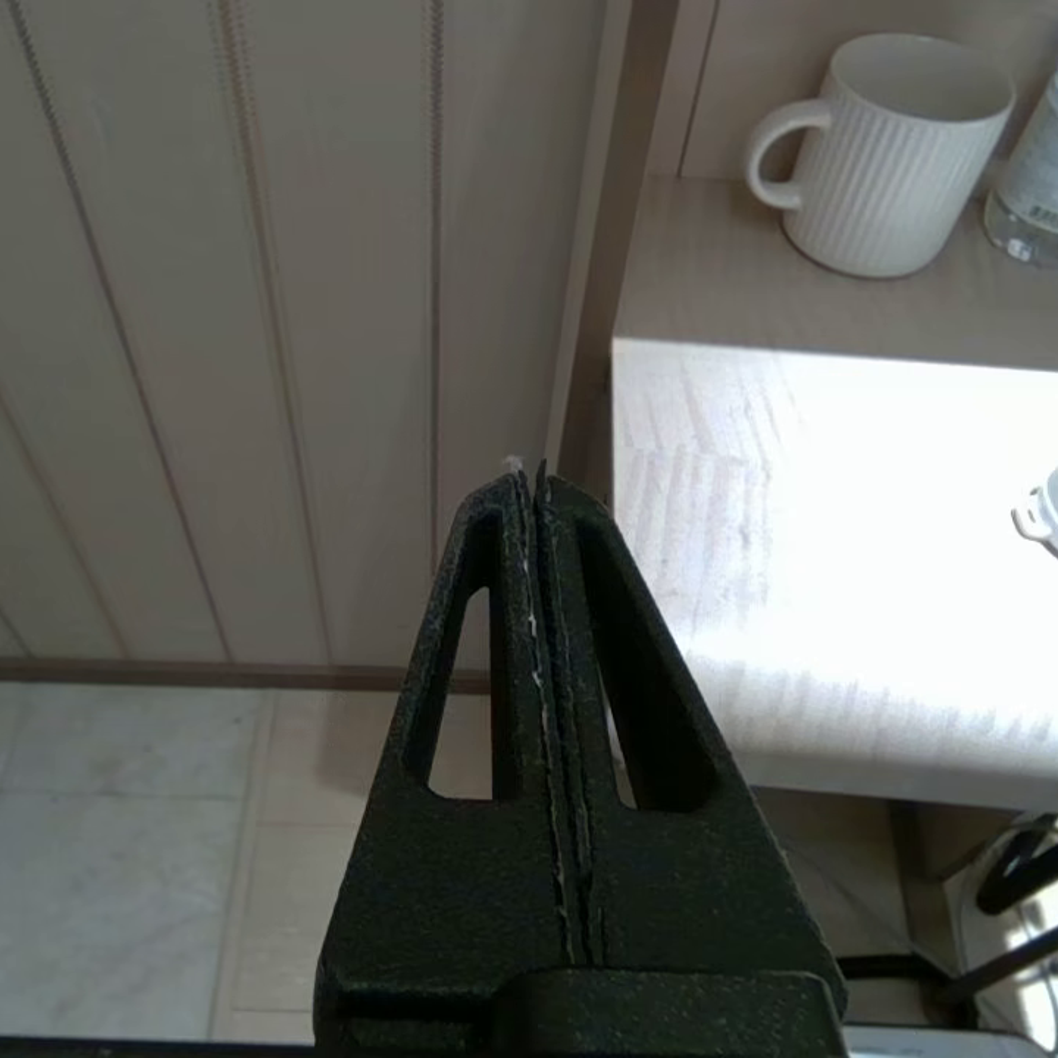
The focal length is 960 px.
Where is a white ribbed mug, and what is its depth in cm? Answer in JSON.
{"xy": [904, 122], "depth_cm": 47.9}
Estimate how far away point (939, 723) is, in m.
0.407
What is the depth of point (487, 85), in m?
0.590
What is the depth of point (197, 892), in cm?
109.7
